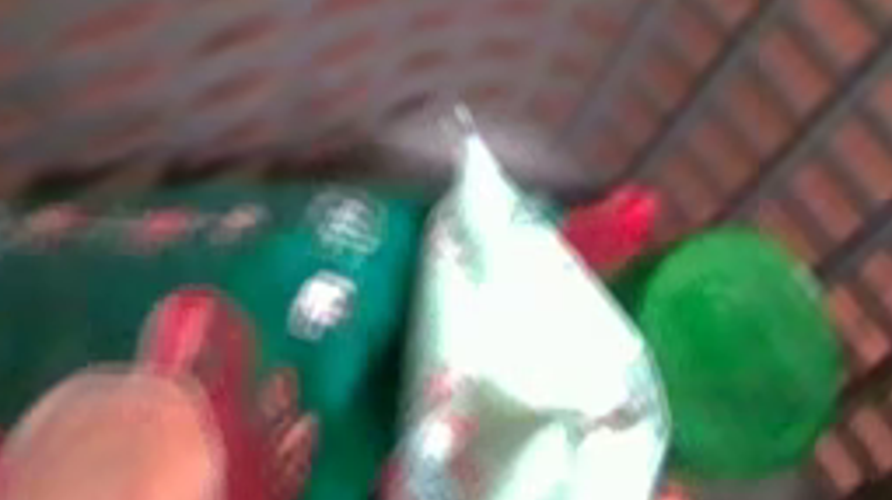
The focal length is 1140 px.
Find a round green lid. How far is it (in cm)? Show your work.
Location: (739, 351)
Edge pixels: (702, 231), (779, 471)
Apparent span = √((779 − 702)² + (471 − 231)²) = 252 px
Physical span ≈ 6.6 cm
Distance from the camera = focal length × physical span / apparent span = 1140 × 6.6 / 252 = 29.9 cm
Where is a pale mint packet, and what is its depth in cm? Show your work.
Location: (519, 400)
Edge pixels: (402, 378), (665, 417)
Apparent span = √((665 − 402)² + (417 − 378)²) = 266 px
Physical span ≈ 6.3 cm
Distance from the camera = focal length × physical span / apparent span = 1140 × 6.3 / 266 = 27.0 cm
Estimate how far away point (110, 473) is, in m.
0.216
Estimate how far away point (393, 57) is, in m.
0.371
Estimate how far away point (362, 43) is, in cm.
35.4
